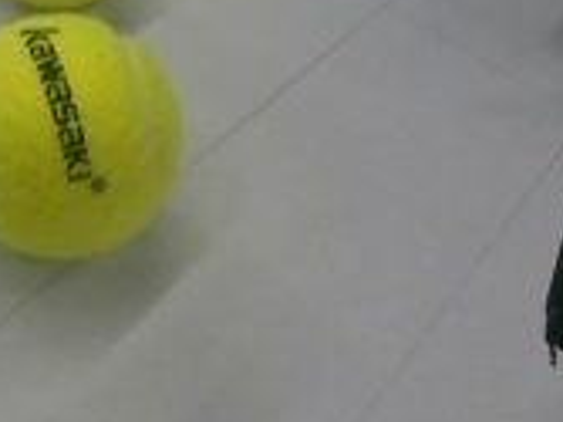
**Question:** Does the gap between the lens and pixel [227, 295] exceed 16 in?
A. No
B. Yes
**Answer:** A

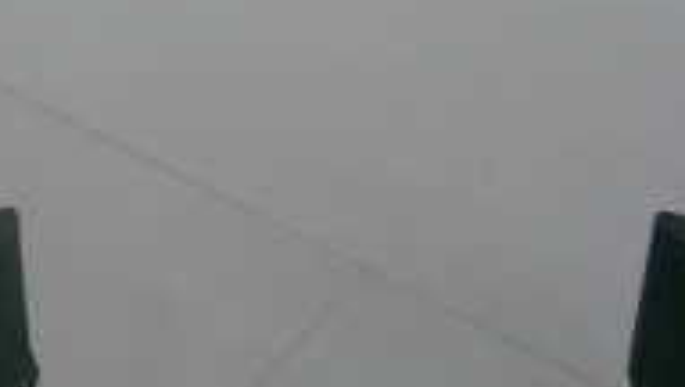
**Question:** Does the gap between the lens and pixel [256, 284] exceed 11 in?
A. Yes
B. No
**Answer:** B

